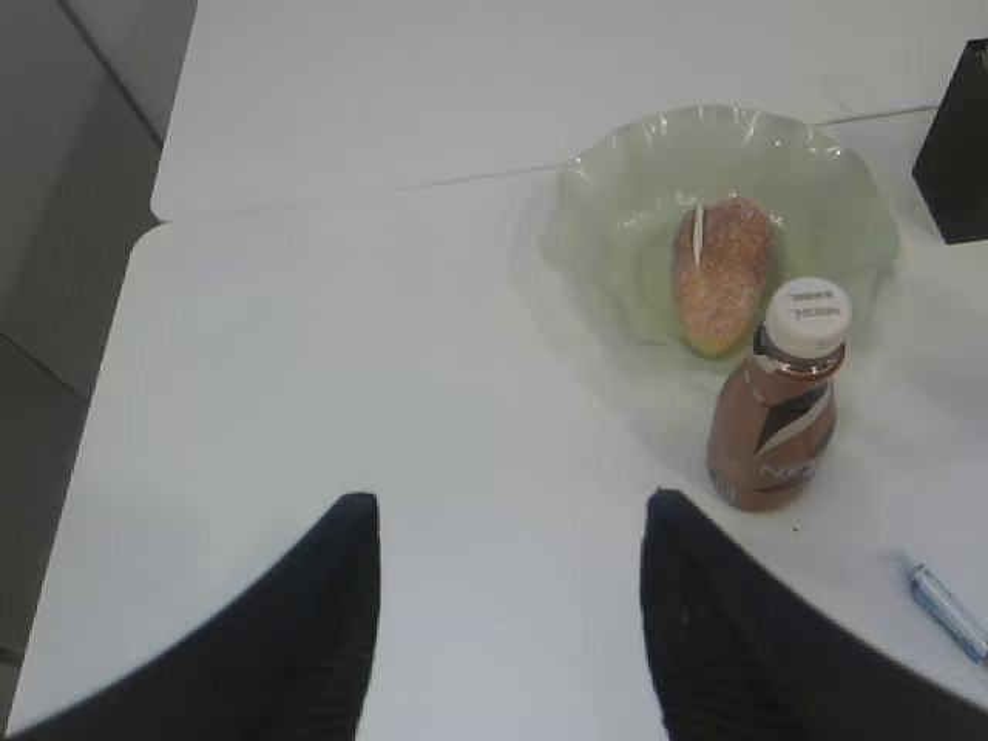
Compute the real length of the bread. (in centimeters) about 9.9 centimetres
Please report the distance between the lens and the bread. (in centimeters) about 45.9 centimetres
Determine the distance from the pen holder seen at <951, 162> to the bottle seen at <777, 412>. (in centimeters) about 27.3 centimetres
